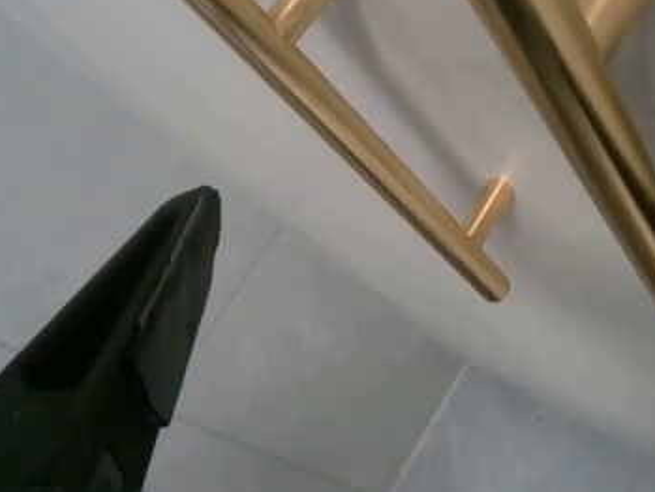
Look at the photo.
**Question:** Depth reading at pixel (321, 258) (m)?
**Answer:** 0.623

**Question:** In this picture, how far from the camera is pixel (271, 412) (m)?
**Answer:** 0.668

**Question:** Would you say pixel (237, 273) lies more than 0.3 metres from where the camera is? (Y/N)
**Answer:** Y

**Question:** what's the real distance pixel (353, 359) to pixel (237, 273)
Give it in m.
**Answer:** 0.195

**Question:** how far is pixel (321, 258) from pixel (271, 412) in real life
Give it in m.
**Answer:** 0.178

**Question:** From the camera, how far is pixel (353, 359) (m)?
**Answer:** 0.703

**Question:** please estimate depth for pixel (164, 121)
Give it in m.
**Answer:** 0.462

